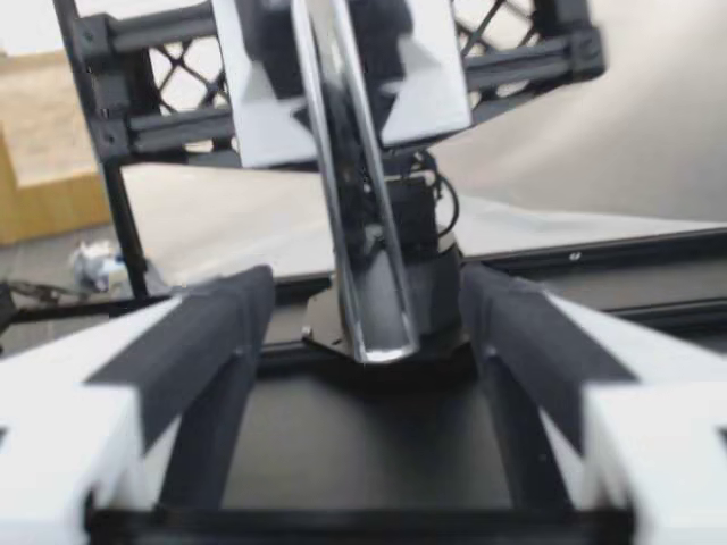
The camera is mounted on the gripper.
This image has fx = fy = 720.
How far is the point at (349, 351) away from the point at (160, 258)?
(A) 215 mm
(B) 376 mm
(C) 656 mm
B
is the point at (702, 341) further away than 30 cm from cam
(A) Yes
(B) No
A
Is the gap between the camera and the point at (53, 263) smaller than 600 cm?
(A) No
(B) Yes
B
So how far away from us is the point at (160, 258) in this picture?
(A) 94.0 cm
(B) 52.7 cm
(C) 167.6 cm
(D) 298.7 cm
A
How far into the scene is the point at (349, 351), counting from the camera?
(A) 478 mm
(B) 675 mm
B
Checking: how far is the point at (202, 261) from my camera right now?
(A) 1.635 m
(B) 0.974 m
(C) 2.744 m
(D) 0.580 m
B
